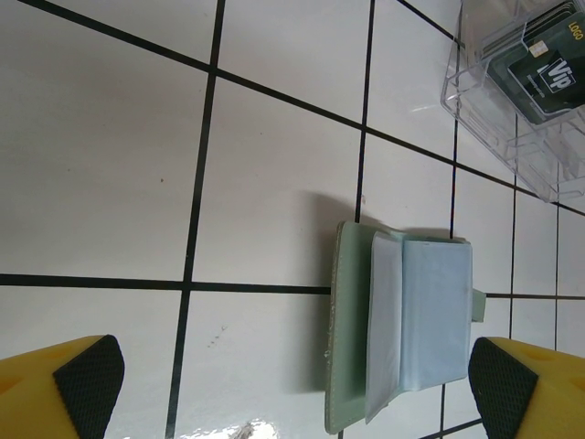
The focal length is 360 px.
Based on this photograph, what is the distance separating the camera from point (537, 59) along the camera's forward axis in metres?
0.246

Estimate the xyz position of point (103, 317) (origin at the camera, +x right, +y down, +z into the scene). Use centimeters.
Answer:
(-7.3, 3.7, 13.9)

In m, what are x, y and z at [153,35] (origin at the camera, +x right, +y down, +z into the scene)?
(-0.059, -0.079, 0.153)

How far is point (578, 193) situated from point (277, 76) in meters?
0.421

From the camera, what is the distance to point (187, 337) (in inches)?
6.20

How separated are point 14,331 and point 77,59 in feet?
0.333

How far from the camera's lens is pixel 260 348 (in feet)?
0.583

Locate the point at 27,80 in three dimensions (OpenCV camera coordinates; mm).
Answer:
(-94, -50, 128)

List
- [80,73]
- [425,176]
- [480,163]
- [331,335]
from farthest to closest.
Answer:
[480,163] > [425,176] > [331,335] > [80,73]

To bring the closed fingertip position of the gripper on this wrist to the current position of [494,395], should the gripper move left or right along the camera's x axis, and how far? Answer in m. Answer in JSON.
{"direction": "right", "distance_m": 0.046}

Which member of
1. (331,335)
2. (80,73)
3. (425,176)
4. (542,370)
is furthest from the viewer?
(425,176)

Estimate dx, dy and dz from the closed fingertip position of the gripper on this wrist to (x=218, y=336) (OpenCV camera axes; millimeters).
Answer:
(-35, 18, 72)

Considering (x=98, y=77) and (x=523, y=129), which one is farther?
(x=523, y=129)

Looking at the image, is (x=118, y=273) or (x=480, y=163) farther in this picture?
(x=480, y=163)

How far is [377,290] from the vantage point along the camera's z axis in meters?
0.200

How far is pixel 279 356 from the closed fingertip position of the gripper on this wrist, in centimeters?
9.6

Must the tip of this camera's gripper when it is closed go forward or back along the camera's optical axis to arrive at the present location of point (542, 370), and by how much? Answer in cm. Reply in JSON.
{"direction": "back", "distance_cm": 2.3}

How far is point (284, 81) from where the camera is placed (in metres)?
0.191

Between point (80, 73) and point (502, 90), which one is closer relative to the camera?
point (80, 73)

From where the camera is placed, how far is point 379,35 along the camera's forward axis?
0.234 meters

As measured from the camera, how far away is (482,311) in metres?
0.271

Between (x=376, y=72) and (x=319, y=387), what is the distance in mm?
193

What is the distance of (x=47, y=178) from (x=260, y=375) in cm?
12.6

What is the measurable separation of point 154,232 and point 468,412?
0.274 m

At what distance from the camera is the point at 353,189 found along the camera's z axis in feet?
0.708

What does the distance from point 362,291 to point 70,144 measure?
0.502ft

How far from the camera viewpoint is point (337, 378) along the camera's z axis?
180 millimetres
